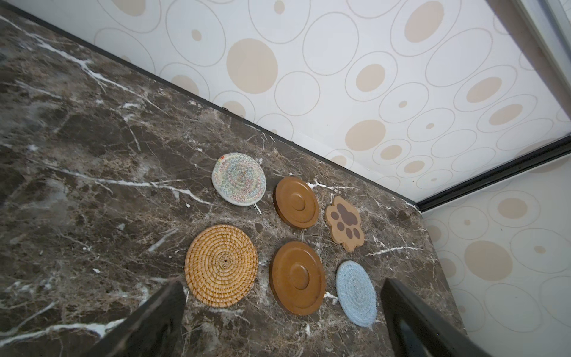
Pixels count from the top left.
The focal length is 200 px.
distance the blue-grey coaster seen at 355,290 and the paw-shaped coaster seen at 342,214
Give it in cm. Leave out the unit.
15.2
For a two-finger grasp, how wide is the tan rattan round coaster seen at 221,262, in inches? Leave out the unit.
4.1
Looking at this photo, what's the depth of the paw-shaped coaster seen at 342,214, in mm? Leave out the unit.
481
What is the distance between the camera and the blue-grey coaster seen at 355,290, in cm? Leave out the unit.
39.6
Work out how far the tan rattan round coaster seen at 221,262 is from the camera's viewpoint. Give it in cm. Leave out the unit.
29.3
